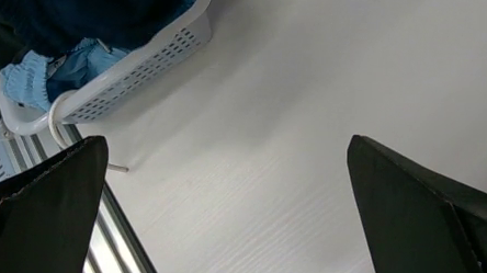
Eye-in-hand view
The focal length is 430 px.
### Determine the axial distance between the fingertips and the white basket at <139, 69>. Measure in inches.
9.1 in.

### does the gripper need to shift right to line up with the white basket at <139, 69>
No.

